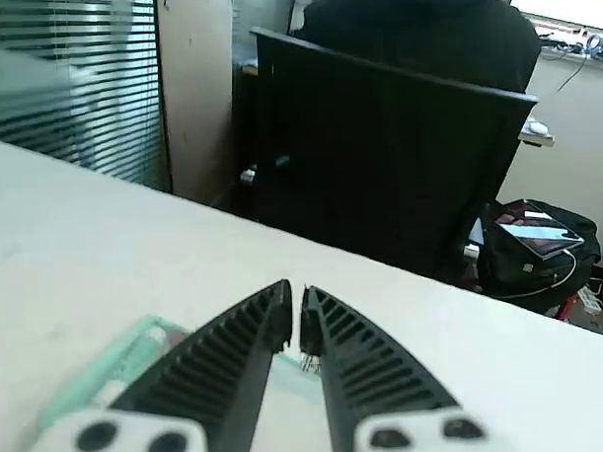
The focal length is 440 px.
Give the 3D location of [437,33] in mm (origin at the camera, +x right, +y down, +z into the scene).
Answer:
(245, -348, 794)

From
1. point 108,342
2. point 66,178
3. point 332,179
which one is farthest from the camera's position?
point 332,179

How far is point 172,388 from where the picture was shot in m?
0.092

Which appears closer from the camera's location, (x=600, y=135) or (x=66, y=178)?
(x=66, y=178)

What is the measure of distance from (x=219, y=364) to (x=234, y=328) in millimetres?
14

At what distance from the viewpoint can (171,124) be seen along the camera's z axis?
119.4 cm

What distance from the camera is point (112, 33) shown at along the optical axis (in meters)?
1.013

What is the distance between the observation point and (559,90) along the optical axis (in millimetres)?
2080

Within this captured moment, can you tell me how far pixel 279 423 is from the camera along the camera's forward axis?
34.7 centimetres

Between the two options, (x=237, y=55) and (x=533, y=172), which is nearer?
(x=237, y=55)

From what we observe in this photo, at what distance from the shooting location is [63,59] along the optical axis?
0.907 metres

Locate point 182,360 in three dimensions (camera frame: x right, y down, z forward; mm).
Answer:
(-26, 30, 99)

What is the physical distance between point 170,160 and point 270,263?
2.706 ft

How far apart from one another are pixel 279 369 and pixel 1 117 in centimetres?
74.4

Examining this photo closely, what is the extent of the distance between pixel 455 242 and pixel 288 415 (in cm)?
63.1

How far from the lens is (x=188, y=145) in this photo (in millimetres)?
1324

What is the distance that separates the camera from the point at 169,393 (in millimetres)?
90

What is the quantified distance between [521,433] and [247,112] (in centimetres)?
154.3

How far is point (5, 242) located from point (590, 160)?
245.0 centimetres

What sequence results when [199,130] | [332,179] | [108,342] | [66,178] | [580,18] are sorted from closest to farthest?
[108,342] < [66,178] < [332,179] < [199,130] < [580,18]

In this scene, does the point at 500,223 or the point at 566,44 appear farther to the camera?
the point at 566,44

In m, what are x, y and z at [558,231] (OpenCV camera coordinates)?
(0.881, 0.019, 1.505)

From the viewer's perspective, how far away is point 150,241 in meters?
0.514
